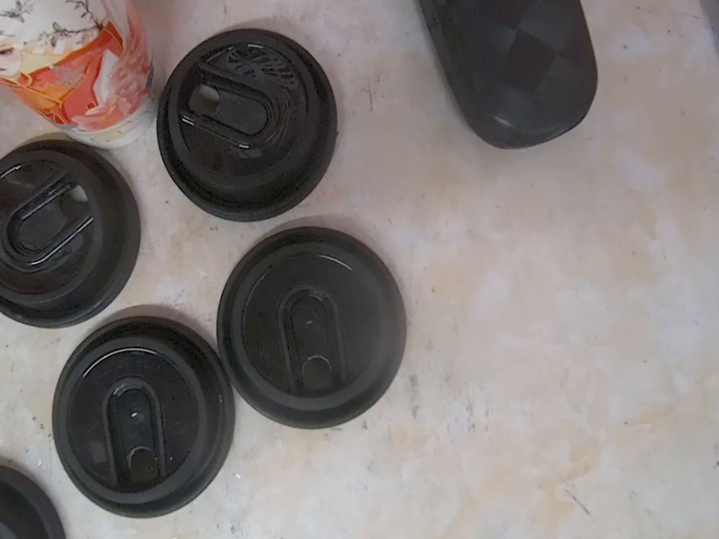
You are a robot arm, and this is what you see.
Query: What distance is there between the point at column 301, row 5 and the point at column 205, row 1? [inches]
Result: 2.0
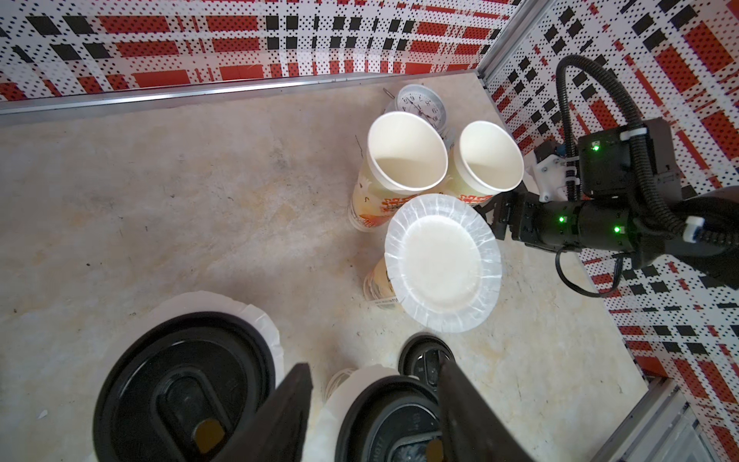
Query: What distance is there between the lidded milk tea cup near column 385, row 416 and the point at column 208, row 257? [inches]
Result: 11.3
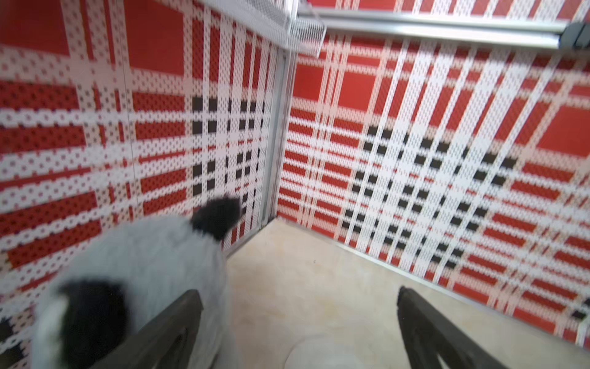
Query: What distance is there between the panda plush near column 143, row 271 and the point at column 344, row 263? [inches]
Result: 16.7
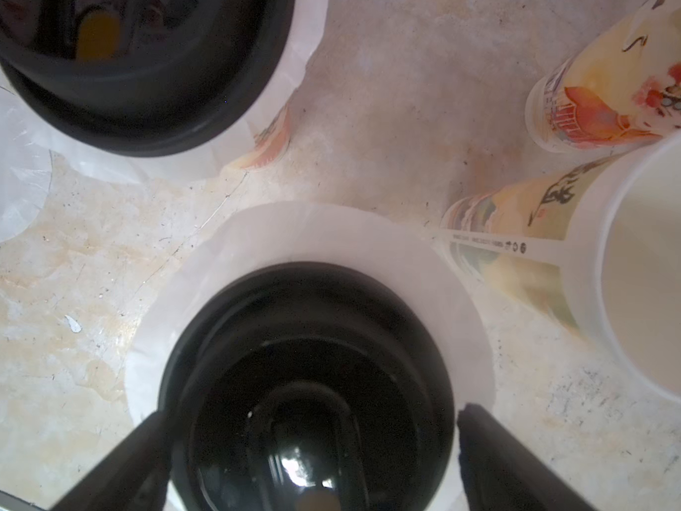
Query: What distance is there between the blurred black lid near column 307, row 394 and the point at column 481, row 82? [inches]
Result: 10.9
